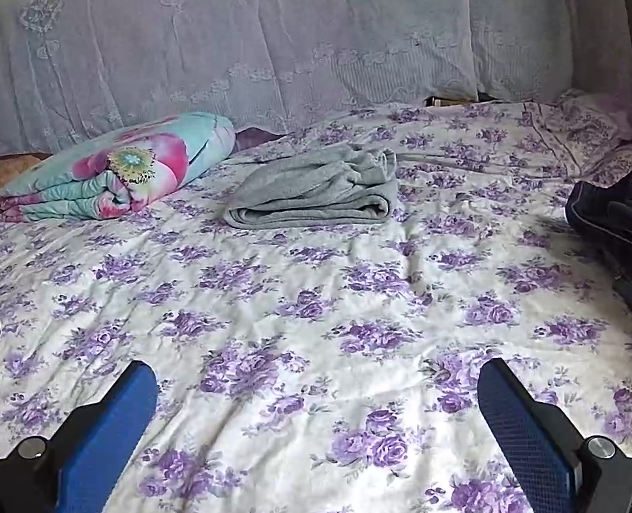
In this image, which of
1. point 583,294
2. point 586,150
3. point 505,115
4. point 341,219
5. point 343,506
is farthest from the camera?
point 505,115

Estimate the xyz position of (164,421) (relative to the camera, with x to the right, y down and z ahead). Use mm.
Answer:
(-97, 106, 230)

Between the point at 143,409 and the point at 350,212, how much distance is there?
0.447 metres

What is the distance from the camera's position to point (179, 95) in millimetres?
943

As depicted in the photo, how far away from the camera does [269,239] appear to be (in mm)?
508

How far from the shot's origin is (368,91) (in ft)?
2.750

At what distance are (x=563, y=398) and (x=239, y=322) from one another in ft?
0.839

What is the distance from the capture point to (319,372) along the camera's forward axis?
264mm

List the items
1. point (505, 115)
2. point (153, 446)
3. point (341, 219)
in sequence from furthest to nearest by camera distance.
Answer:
1. point (505, 115)
2. point (341, 219)
3. point (153, 446)

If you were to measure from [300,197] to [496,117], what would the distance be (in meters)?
0.502

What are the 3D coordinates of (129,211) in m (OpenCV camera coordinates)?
(-0.319, -0.076, 0.632)

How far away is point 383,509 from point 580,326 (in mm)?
218

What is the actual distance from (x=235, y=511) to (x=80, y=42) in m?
1.192

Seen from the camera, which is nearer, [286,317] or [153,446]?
[153,446]

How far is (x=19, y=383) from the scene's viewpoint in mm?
260

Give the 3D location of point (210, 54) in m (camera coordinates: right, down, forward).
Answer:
(-0.264, -0.503, 0.888)

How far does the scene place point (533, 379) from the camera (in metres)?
0.230

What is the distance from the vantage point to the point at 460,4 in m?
0.698

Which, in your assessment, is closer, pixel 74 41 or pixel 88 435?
pixel 88 435

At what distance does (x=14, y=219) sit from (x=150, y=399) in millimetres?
852

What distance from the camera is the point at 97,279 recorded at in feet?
1.426

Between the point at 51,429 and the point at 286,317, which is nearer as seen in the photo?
the point at 51,429

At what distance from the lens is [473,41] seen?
0.730m
